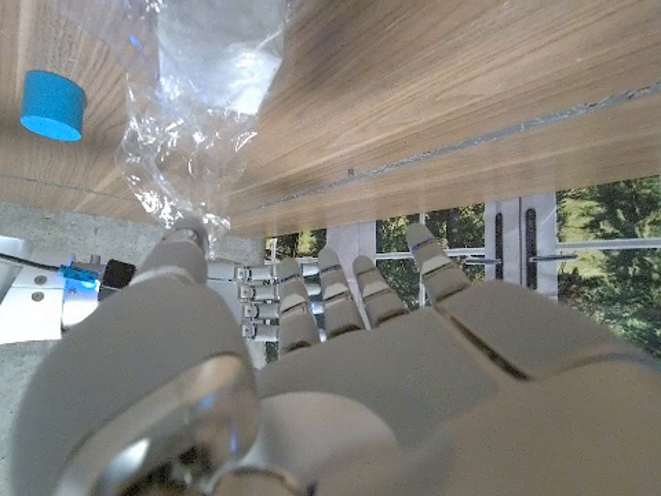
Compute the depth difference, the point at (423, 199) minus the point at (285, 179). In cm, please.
10.4
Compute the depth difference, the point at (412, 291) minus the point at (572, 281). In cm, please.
16.6
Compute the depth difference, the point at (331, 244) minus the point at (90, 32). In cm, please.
63.5
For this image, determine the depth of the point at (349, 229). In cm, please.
78.7
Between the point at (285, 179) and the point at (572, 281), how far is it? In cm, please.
45.0
